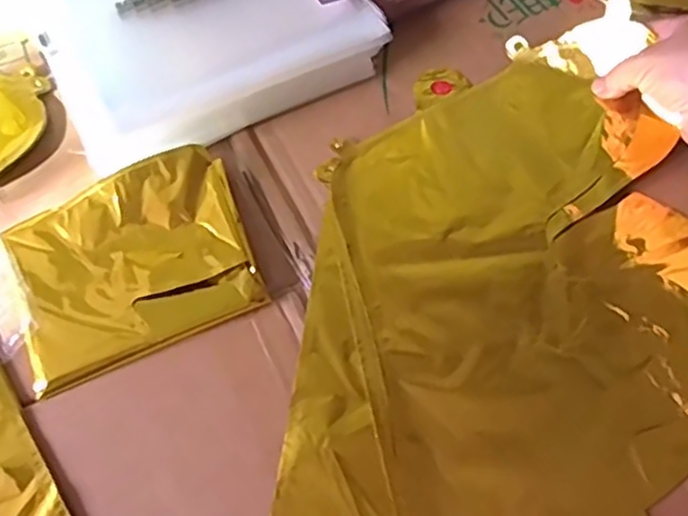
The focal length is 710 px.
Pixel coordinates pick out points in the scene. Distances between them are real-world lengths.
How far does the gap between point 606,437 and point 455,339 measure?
0.099 metres

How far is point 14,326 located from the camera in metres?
0.452

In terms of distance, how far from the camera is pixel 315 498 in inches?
14.92

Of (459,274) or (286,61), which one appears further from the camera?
(286,61)

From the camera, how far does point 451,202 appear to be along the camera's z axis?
0.459m

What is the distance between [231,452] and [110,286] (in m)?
0.132

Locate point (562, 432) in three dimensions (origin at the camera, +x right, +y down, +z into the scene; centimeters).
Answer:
(12.2, 9.6, 38.3)

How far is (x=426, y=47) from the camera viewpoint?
0.544 metres

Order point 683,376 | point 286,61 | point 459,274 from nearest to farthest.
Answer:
point 683,376
point 459,274
point 286,61

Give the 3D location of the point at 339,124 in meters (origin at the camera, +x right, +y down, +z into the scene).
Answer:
(-0.001, -0.097, 0.512)

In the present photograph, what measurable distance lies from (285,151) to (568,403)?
0.256m

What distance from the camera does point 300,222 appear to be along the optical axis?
47.1 centimetres

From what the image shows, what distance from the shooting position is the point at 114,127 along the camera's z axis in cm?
47.9

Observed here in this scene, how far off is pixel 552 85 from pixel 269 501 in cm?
32.2

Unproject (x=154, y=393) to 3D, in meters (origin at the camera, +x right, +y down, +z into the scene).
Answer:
(-0.105, 0.076, 0.418)

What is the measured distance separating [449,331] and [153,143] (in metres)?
0.229

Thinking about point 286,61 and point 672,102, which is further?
point 286,61

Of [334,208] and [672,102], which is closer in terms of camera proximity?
[672,102]

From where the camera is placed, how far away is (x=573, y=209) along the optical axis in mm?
447

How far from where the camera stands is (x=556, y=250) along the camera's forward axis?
434 mm

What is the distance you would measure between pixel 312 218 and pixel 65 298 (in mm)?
158

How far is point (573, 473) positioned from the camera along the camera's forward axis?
375mm

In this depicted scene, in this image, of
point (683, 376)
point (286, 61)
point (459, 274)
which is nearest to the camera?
point (683, 376)
